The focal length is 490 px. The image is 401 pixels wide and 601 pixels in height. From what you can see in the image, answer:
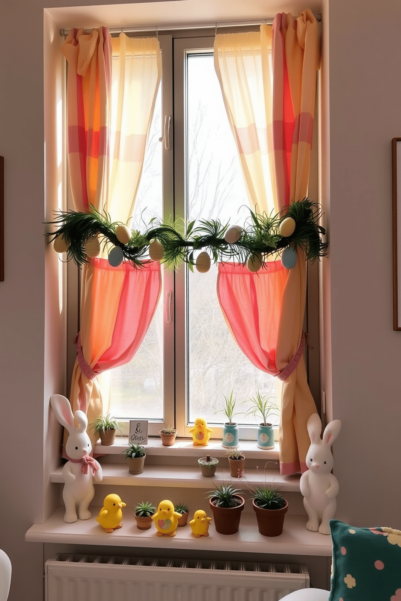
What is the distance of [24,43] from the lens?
2.03 m

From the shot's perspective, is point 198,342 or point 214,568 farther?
point 198,342

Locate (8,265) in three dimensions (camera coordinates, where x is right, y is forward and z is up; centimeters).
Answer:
(-79, 203, 15)

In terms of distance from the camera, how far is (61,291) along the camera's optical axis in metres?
2.19

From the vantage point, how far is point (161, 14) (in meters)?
2.10

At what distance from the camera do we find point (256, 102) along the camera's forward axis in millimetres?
2156

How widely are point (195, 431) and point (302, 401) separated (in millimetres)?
485

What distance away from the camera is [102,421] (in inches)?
85.2

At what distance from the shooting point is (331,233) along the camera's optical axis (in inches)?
74.2

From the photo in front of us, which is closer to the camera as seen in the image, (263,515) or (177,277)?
(263,515)

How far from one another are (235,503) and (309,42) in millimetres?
1860

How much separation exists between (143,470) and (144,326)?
0.62m

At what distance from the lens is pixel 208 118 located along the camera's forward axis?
2252 millimetres

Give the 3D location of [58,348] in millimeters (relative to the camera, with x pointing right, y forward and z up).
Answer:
(-622, 2146, -209)

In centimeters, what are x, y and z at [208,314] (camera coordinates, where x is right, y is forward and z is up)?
(4, 225, -6)

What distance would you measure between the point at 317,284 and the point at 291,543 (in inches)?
41.2

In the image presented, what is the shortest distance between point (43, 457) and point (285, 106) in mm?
1769

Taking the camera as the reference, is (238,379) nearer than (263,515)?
No

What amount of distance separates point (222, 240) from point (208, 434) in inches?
33.5

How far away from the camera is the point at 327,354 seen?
1980 mm

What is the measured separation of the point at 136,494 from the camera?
2121 millimetres
